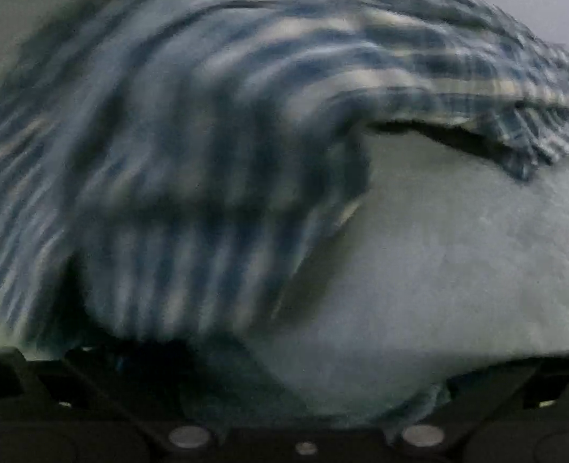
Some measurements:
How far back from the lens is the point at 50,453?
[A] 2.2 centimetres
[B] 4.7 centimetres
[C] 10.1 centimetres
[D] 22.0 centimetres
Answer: B
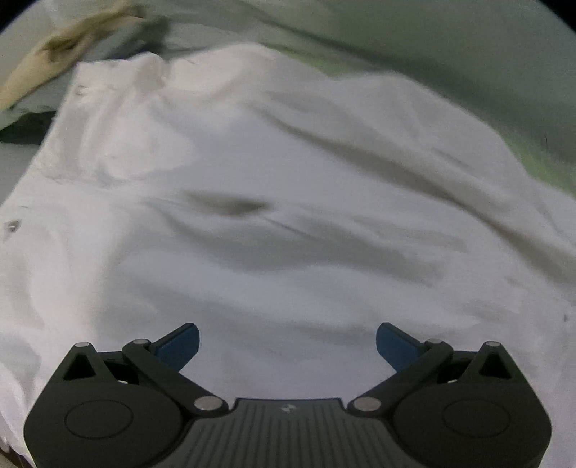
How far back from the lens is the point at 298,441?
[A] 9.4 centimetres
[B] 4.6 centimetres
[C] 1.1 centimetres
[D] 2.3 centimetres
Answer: B
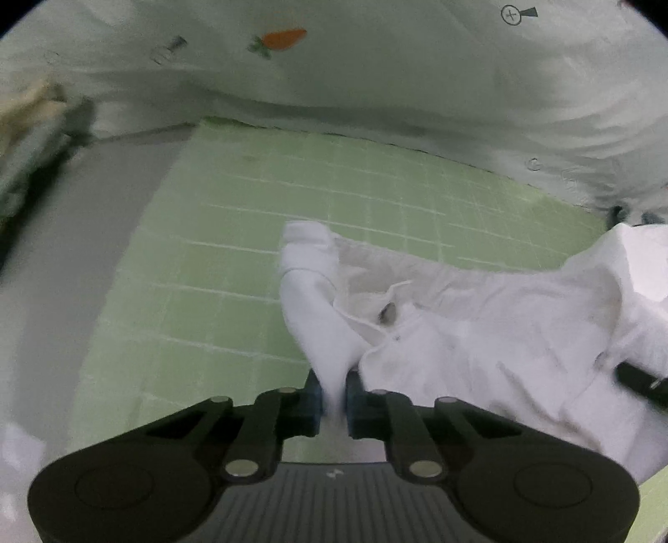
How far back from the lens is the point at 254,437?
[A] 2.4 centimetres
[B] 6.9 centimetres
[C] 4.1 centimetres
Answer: B
